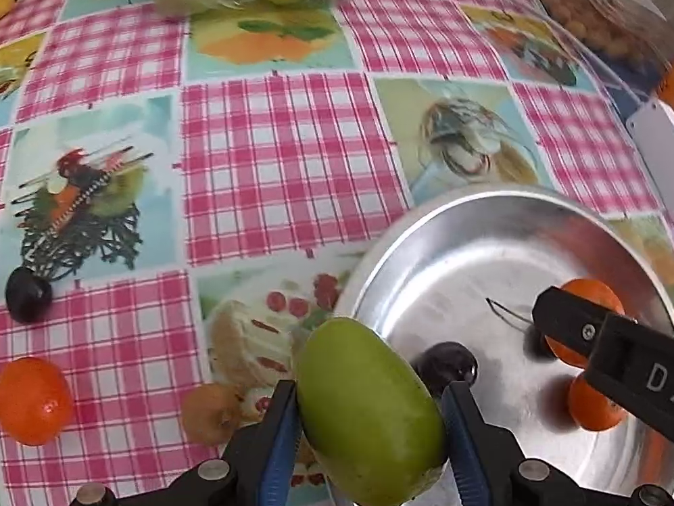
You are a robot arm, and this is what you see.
Q1. If someone meant to list the brownish fruit near (211, 414) and the cherry near (28, 293) from left to right but mistakenly went right to left, which would they name first, the cherry near (28, 293) or the brownish fruit near (211, 414)?
A1. The brownish fruit

Q2. Rebuilding this photo as paper cutout layers, should the green mango be placed behind the brownish fruit near (211, 414)?
A2. No

Q3. If you stood facing the lens, would the cherry near (28, 293) be on your right compared to the brownish fruit near (211, 414)?
A3. Yes

Q4. If the green mango should be pushed away from the loose tangerine near (32, 399), do the fingers go on its left or right side in the camera image?
A4. Left

Q5. Tracing a straight line with your finger from the loose tangerine near (32, 399) toward the green mango, do you move right or left?
A5. Right

